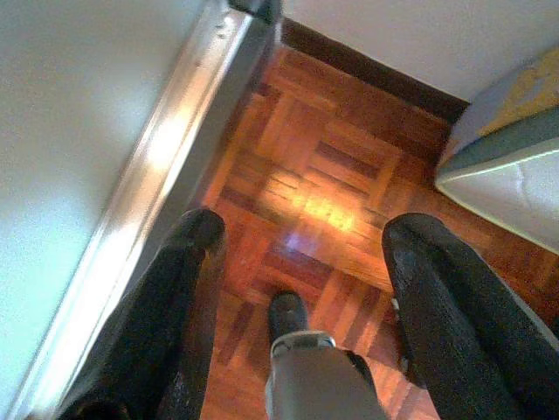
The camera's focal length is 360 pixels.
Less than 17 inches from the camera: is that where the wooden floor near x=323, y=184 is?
No.
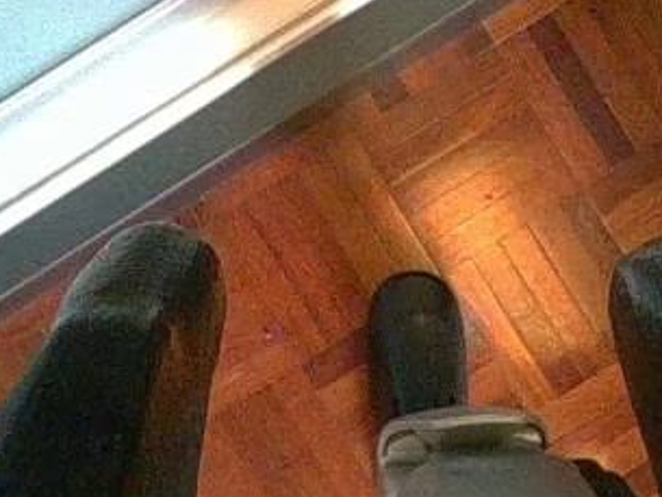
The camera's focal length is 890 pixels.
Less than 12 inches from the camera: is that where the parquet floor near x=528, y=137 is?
No.
